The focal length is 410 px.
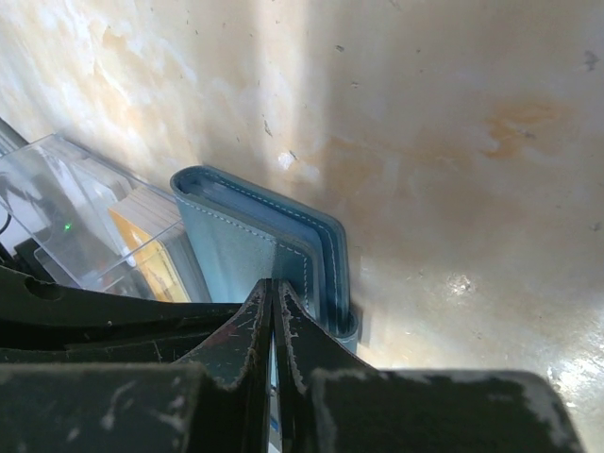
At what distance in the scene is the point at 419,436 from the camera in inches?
1.20

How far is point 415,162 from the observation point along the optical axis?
0.096 meters

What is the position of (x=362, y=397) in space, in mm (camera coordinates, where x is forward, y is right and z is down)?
(32, 5, 13)

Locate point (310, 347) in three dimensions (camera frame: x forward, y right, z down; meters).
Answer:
(0.084, 0.002, 0.025)

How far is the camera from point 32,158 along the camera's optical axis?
28.3cm

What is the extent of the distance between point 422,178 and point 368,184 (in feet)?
0.056

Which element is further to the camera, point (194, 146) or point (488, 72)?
point (194, 146)

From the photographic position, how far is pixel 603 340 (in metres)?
0.089

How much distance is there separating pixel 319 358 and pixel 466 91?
0.058 metres

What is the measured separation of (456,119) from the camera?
0.275ft

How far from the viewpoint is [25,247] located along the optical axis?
38.4cm

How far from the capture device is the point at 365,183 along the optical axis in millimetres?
112

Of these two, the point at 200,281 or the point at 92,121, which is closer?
the point at 200,281

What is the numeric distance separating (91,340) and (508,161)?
0.105 meters

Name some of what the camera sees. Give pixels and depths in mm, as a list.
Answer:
- card holder (259, 241): 140 mm

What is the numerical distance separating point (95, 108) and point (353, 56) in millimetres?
178

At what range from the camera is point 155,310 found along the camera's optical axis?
0.124 meters

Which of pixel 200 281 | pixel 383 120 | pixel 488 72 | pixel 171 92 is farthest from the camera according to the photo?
pixel 200 281
